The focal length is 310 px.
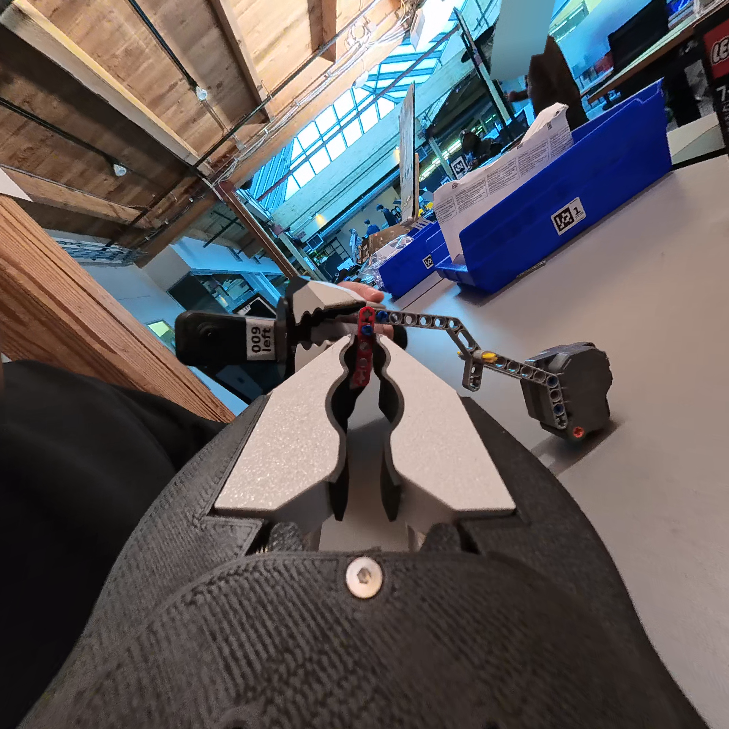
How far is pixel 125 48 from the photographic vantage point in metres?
2.672

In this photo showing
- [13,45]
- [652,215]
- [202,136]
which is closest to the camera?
[652,215]

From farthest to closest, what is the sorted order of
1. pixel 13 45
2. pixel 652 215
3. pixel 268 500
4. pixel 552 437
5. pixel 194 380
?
pixel 13 45
pixel 194 380
pixel 652 215
pixel 552 437
pixel 268 500

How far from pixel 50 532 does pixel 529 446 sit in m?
0.339

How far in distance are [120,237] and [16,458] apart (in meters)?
5.502

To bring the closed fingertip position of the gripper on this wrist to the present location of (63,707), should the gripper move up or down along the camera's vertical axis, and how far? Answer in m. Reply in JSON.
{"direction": "down", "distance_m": 0.059}

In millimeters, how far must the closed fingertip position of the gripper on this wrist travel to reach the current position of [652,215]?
394

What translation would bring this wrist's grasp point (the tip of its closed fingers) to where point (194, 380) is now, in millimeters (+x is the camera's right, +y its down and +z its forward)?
(-466, 58, 685)

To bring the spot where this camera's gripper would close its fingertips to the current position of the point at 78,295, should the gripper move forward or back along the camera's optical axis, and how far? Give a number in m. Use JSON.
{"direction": "forward", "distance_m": 0.526}

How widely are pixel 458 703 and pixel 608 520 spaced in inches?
5.75

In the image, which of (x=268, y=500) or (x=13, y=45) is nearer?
(x=268, y=500)

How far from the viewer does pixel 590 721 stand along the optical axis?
0.121ft

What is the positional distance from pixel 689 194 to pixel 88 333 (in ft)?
3.252

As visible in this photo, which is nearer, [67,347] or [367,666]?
[367,666]

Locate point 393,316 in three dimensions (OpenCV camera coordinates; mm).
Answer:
(15, -24, 153)

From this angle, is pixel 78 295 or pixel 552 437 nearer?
pixel 552 437

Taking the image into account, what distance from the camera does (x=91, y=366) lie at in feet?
2.166

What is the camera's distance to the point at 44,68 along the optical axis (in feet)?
7.844

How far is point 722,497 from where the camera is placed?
12.3 centimetres

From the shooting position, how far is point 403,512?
7.4 centimetres

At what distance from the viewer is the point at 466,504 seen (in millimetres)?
64

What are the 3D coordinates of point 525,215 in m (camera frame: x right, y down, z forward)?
(0.212, -0.197, 0.404)

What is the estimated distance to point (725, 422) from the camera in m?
0.142

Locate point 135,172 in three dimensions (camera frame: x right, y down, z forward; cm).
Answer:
(-298.7, -250.1, 399.3)

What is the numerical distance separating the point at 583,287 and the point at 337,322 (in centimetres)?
26.3

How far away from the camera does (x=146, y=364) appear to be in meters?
0.723

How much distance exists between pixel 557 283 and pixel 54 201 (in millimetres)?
4648
